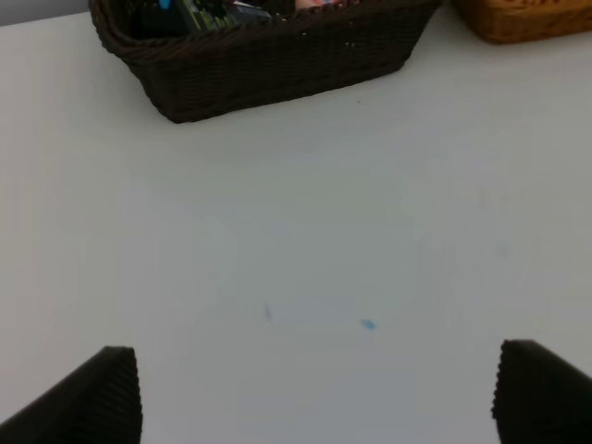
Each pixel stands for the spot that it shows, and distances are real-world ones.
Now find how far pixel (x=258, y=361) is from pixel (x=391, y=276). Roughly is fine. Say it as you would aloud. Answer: One hundred sixteen millimetres.
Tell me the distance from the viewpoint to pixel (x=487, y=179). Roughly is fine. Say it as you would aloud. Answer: Four hundred sixty-six millimetres.
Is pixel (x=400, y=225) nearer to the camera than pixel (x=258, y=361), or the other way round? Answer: Pixel (x=258, y=361).
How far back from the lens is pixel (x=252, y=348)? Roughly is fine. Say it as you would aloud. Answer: Three hundred eighty-eight millimetres.
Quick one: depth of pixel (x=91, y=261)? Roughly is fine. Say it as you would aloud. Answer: Four hundred twenty-four millimetres.
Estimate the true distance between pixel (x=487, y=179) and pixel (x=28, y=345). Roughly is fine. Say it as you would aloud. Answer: Three hundred sixty-nine millimetres.
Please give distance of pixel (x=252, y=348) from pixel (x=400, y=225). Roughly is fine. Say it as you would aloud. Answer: One hundred fifty millimetres.
